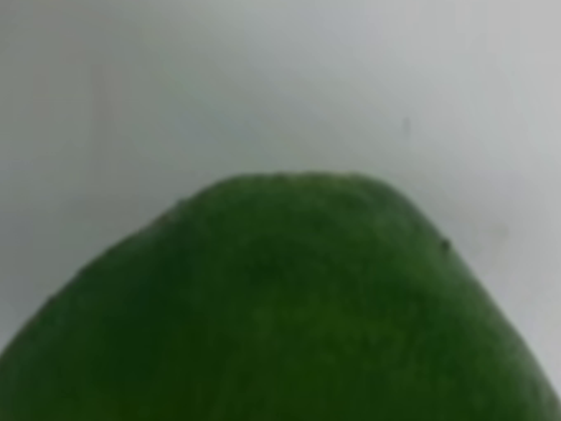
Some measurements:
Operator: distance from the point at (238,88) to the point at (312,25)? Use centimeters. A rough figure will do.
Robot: Approx. 2 cm
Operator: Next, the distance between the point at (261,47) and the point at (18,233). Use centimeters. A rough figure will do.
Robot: Approx. 7 cm
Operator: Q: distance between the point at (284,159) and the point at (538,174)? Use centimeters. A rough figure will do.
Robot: Approx. 5 cm
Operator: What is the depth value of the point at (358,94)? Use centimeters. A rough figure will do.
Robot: Approx. 20 cm
